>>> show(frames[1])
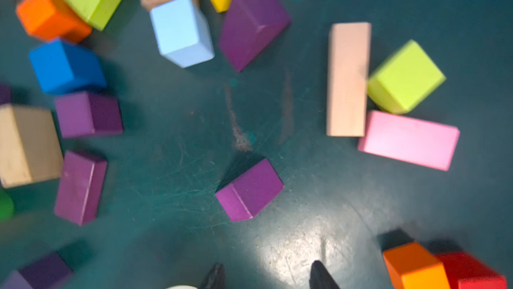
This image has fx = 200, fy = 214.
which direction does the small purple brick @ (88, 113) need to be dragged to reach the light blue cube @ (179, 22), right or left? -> right
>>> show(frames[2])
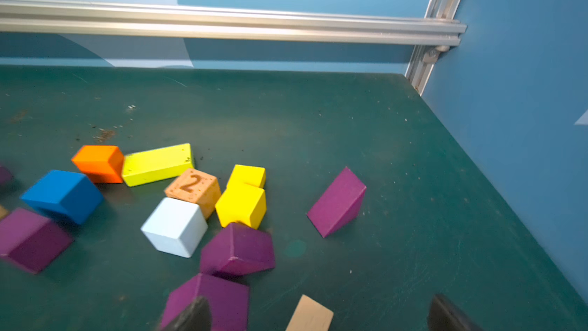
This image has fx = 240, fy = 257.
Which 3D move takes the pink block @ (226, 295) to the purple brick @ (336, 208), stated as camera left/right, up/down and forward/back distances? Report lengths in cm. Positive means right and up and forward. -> [8.1, 5.0, 5.3]
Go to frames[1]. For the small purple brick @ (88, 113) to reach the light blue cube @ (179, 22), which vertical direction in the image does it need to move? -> up
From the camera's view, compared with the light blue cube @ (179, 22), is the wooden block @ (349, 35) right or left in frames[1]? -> right
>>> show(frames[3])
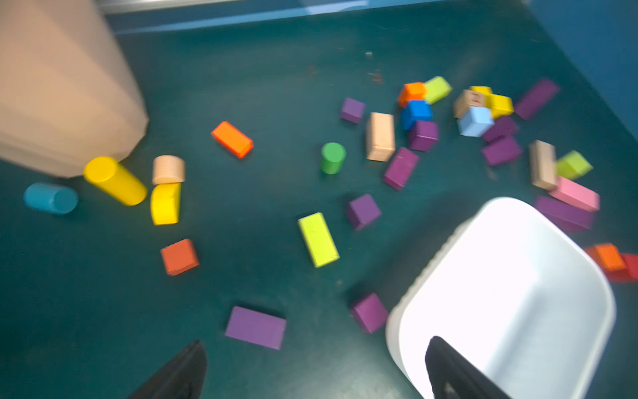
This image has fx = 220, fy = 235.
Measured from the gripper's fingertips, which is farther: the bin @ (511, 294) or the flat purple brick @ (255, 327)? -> bin
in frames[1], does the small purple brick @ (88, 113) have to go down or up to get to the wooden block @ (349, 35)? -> up
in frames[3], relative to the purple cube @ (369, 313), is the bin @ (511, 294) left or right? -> right
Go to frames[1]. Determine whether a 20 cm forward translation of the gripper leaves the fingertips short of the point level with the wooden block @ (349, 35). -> No
